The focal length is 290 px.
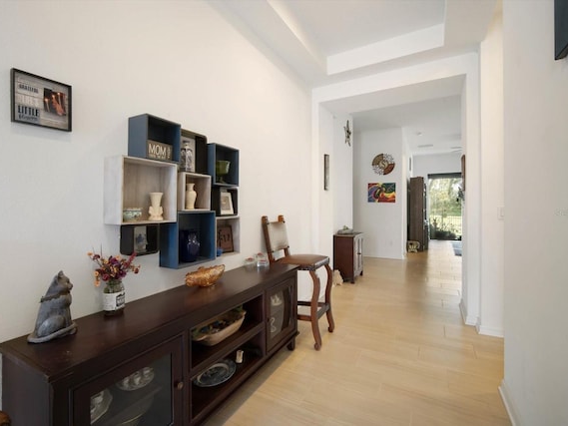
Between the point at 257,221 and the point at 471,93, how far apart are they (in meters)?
2.57

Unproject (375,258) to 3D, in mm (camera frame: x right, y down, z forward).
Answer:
(2077, 1045, 6739)

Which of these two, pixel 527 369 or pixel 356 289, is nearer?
pixel 527 369

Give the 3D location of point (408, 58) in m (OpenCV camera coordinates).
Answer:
(1.35, -1.68, 3.23)

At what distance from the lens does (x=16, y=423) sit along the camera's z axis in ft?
3.30

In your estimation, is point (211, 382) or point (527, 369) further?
point (211, 382)

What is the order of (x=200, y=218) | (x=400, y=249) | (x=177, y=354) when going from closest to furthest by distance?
1. (x=177, y=354)
2. (x=200, y=218)
3. (x=400, y=249)

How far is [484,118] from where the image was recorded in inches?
113

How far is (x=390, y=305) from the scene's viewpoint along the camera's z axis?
364cm

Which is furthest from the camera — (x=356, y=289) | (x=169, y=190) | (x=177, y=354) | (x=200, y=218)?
(x=356, y=289)

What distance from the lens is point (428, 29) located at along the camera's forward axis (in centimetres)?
305

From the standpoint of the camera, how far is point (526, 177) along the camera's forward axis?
1.43 m

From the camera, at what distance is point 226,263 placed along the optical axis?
2.36 meters

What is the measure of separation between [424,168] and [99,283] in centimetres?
1072

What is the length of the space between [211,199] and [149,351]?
45.5 inches

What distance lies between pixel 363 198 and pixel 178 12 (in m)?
5.87

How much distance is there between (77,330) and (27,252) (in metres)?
0.39

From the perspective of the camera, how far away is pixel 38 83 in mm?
1205

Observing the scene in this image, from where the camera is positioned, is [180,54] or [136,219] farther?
[180,54]

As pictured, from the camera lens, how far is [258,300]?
2026mm

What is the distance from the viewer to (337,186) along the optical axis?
555cm

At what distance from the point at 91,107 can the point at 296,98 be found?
256 centimetres

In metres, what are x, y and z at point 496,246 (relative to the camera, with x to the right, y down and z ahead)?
(2.04, 0.33, 2.89)
